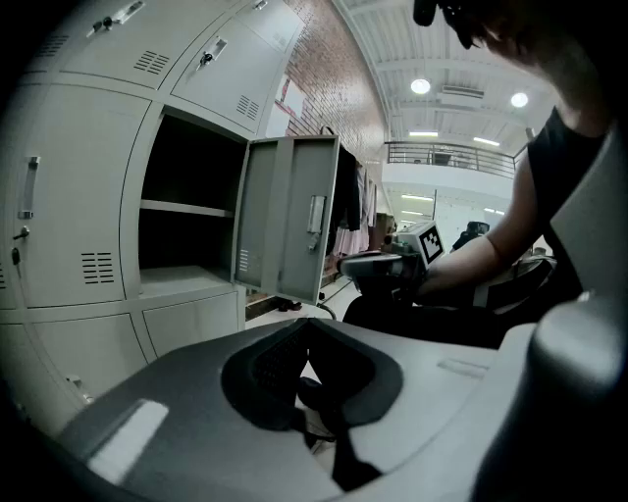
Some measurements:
From the lens, the surface at (307, 162) is about 33 centimetres away.
Looking through the camera, the surface at (344, 139) is about 168 centimetres away.
Of the two, the surface at (210, 320) and the surface at (226, 251), the farther is the surface at (226, 251).
The depth at the surface at (339, 117) is 148 centimetres.
From the surface at (226, 251) to the surface at (344, 139) it is 203 centimetres.
Measured point to point, the surface at (210, 320) and the surface at (262, 184) are 40 centimetres apart.
